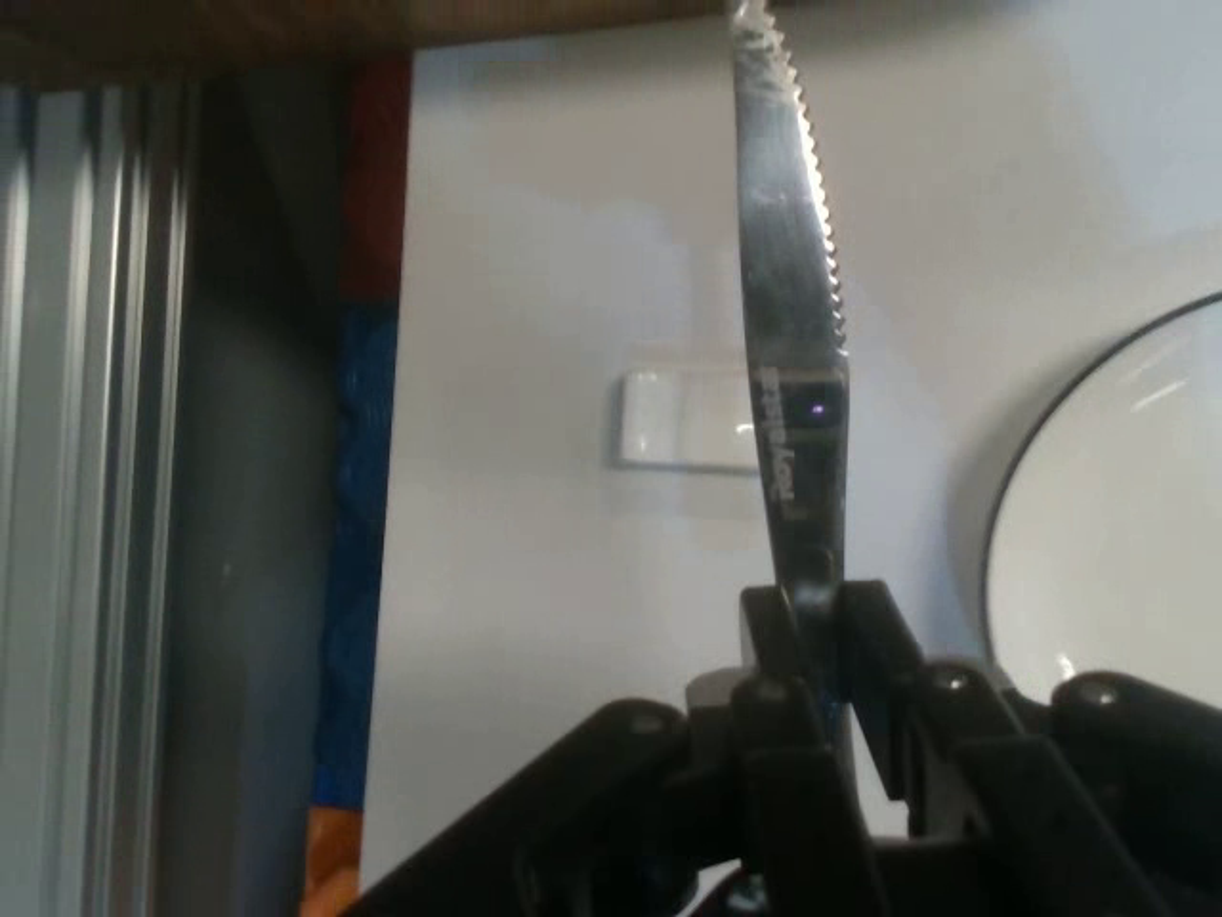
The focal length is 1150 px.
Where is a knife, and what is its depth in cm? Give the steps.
Pixel: (791, 287)
Edges: (743, 318), (840, 310)
Span in the image = √((840 − 743)² + (318 − 310)²) = 97 px
True span ≈ 1.4 cm
Distance from the camera = focal length × true span ÷ span in the image = 1150 × 1.4 ÷ 97 = 16.6 cm
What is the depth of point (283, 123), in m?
0.59
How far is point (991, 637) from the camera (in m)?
0.36
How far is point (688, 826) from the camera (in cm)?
13.0
